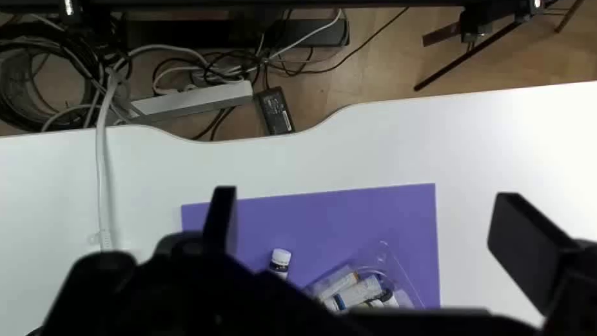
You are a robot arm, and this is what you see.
<question>Check if point [518, 278] is closer to camera than point [16, 52]. Write 1 for yes and 0 for no.</question>
<answer>1</answer>
<question>Now find how far point [359, 51] is from point [16, 52]. Round it.</question>
<answer>1.0 m</answer>
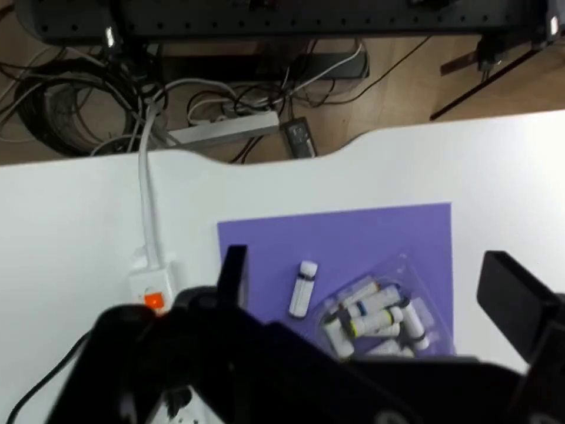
<question>Check if point [123, 121] is closer to camera than point [511, 252]. Write 1 for yes and 0 for no.</question>
<answer>0</answer>
<question>Now find how far point [212, 50] is from point [511, 252]. Round it.</question>
<answer>1.1 m</answer>
